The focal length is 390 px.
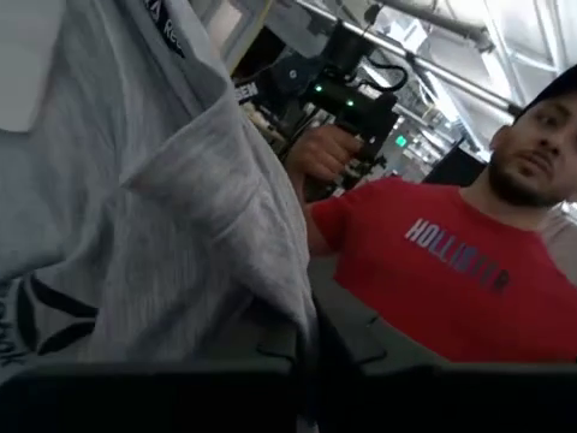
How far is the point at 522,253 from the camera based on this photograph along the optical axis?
677mm

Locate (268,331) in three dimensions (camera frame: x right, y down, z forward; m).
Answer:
(-0.004, 0.020, 0.069)

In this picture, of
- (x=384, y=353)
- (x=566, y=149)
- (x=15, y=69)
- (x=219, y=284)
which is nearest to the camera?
(x=384, y=353)

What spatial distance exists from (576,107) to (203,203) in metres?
0.739

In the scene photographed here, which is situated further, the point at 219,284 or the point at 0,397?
the point at 219,284

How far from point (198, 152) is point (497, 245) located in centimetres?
71.1

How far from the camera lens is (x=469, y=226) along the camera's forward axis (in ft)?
2.311

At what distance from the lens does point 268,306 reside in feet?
0.259

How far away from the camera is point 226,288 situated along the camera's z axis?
0.088 meters

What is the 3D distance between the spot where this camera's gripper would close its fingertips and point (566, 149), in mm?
697

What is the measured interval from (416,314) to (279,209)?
0.624m

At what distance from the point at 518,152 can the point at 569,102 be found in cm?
9.8

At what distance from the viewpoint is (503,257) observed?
67.0 cm

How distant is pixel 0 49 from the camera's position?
0.478 feet

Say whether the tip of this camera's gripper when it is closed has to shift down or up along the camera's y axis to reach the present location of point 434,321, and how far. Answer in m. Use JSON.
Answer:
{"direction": "down", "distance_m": 0.152}

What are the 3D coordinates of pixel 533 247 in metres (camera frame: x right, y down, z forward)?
(0.422, 0.053, 0.686)

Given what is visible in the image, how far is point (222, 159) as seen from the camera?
8.4 cm

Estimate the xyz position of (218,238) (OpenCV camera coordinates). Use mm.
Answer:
(-15, 5, 82)

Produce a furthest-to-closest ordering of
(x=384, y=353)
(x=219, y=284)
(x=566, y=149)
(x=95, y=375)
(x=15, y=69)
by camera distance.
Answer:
1. (x=566, y=149)
2. (x=15, y=69)
3. (x=219, y=284)
4. (x=384, y=353)
5. (x=95, y=375)

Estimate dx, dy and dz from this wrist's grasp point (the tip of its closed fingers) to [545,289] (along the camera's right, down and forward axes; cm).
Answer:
(41.2, 9.8, 53.6)

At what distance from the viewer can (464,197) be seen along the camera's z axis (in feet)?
2.444

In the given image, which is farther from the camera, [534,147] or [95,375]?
[534,147]

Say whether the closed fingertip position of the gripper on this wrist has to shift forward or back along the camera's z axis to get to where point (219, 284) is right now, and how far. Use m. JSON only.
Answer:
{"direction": "back", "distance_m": 0.021}

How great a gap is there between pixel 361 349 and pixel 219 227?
3.8 cm

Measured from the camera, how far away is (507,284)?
2.124 ft

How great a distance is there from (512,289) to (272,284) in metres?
0.679
